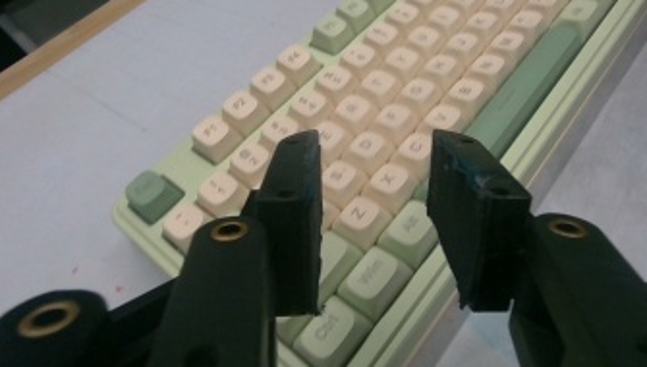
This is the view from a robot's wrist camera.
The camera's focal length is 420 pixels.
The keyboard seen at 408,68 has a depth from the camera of 19.8 cm.
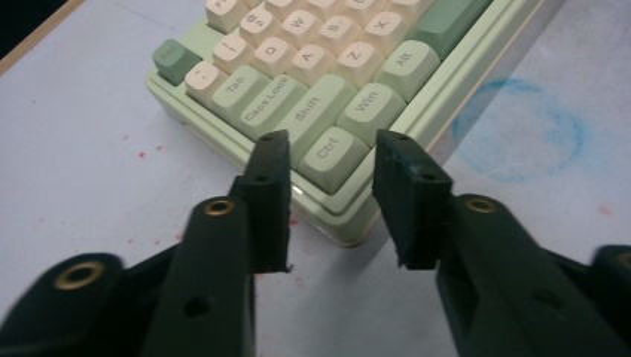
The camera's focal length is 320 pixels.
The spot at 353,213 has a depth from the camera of 11.2 cm.
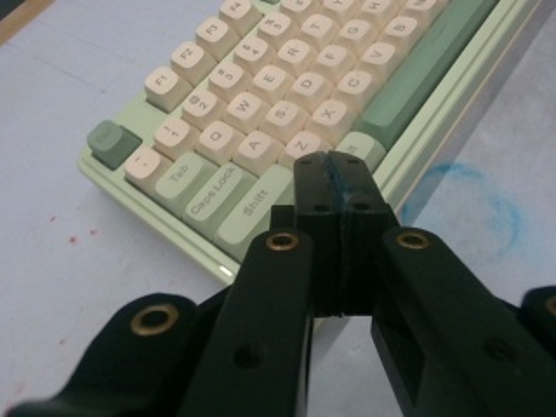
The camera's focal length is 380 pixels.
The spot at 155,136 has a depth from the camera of 17.2 cm.
